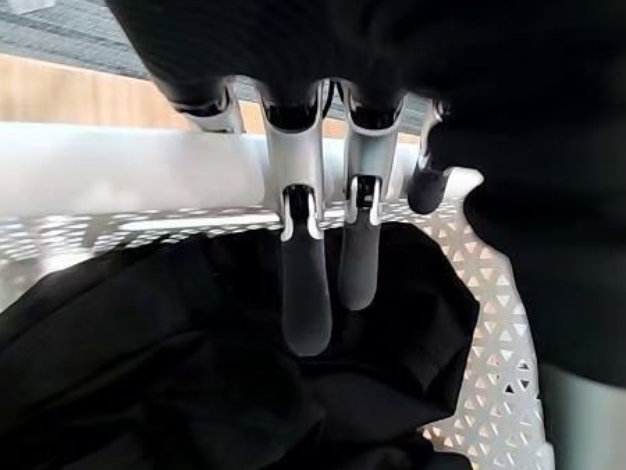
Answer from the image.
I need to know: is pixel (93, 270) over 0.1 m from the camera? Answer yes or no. Yes.
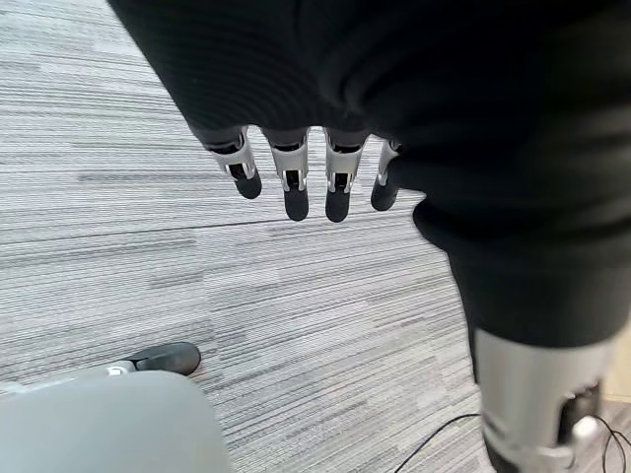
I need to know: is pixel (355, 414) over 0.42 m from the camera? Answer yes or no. Yes.
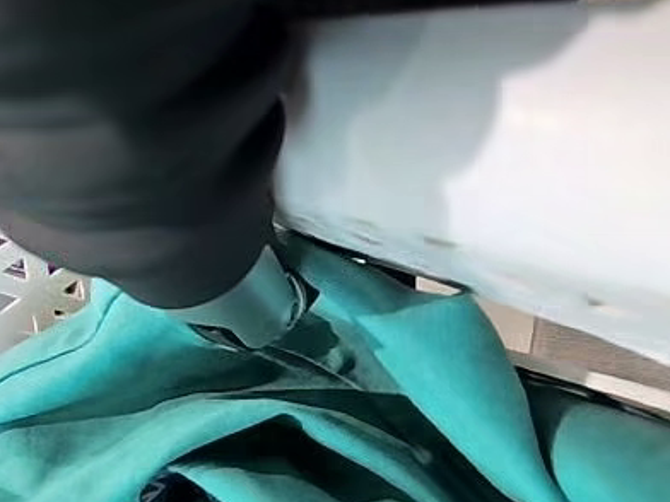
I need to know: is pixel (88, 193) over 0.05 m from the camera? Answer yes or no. Yes.
